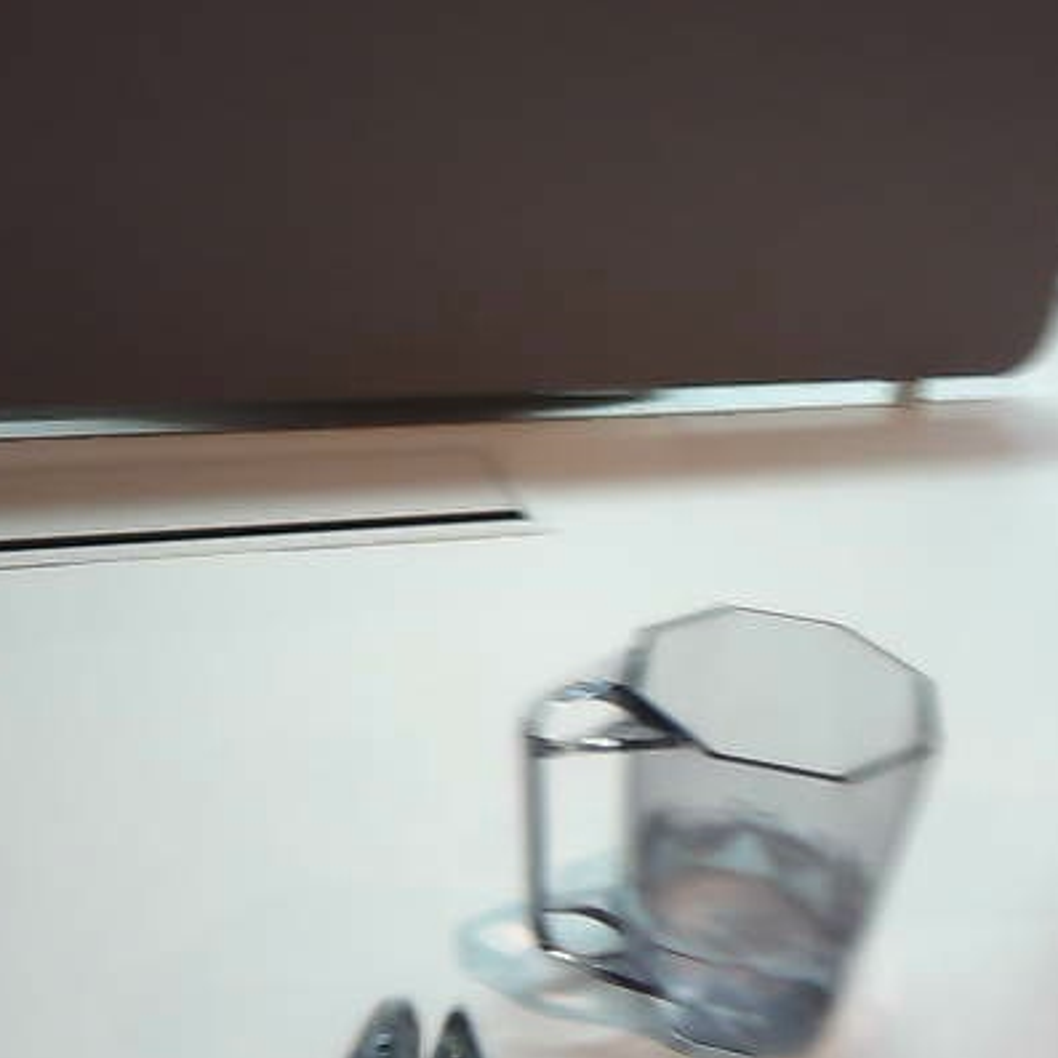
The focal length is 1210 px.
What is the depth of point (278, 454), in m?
0.68
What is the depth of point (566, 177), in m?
0.69
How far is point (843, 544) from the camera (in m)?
0.63
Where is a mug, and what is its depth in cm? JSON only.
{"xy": [755, 824], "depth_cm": 29.0}
